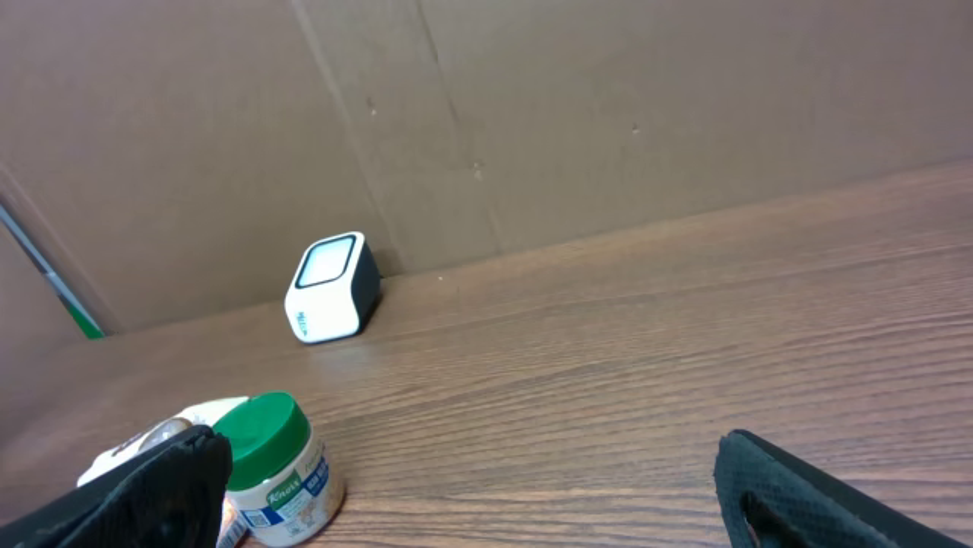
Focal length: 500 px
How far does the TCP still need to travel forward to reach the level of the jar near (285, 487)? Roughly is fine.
15 cm
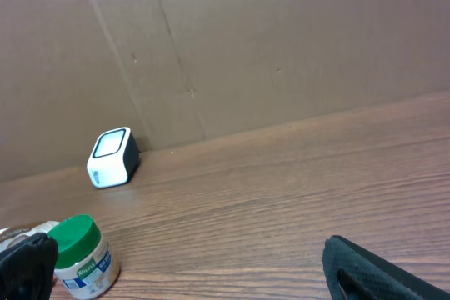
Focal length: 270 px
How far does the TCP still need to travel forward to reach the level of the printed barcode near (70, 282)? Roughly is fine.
14 cm
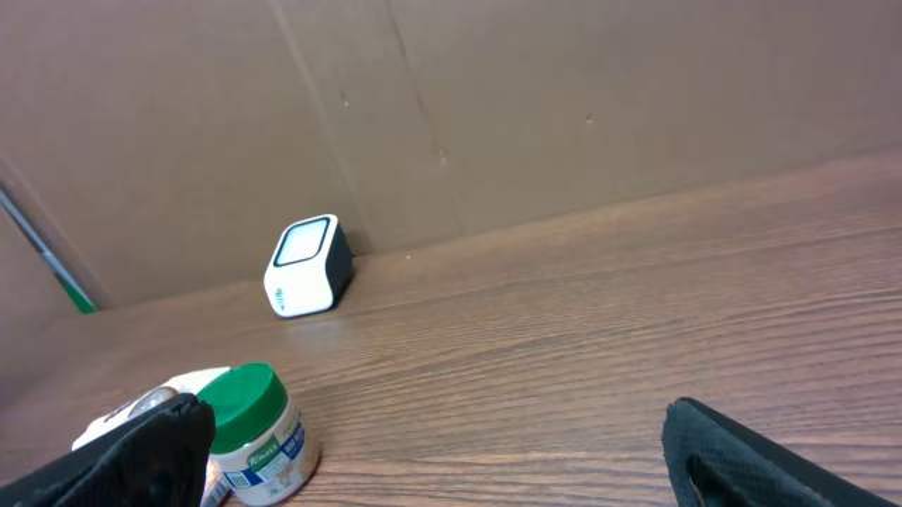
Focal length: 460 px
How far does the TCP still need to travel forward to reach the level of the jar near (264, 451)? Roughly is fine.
15 cm
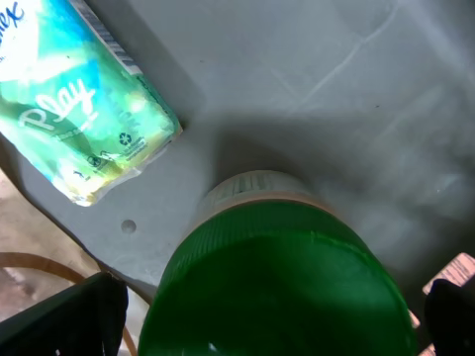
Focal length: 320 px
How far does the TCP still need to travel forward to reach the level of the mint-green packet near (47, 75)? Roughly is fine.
5 cm
